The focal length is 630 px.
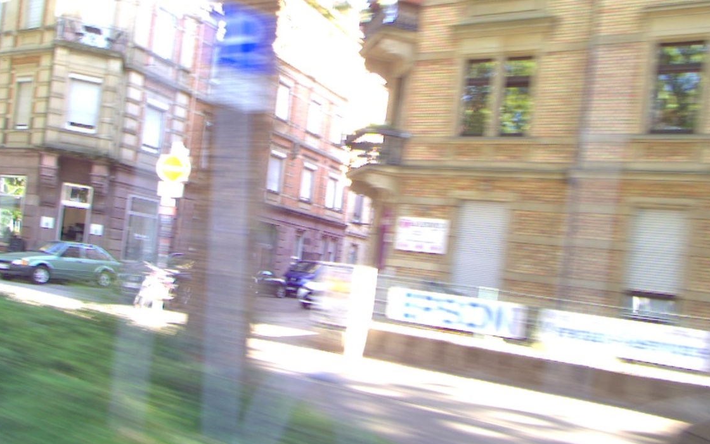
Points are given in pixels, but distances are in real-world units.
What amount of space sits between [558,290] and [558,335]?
6.28 metres

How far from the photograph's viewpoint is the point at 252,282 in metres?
4.56

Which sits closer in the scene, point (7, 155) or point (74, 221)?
point (7, 155)

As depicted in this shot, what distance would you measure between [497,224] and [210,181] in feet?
40.9

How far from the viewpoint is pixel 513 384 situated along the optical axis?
913 centimetres

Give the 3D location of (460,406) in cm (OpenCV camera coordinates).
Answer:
(123, 206, 720)

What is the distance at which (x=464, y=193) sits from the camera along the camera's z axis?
16.4 meters

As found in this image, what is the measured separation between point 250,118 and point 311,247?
34.8 meters

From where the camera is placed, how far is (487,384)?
29.6 ft

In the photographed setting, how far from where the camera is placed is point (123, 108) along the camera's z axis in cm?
2554

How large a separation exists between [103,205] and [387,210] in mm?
12741

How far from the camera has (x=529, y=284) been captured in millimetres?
15371

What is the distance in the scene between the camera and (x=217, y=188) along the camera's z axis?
178 inches

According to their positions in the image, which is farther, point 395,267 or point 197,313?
point 395,267

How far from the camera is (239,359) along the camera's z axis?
174 inches

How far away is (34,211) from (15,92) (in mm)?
5171

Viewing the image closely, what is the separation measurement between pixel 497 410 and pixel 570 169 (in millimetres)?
9255

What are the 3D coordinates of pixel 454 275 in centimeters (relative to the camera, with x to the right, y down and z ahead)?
(259, 135, 1640)

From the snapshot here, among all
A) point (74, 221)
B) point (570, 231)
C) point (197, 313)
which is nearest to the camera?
point (197, 313)

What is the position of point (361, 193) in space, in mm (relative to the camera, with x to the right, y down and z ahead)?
(193, -813, 18990)

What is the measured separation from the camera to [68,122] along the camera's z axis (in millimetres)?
23897

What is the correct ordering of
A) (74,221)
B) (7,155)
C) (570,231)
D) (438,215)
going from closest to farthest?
(570,231) < (438,215) < (7,155) < (74,221)

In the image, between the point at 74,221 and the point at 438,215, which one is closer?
the point at 438,215
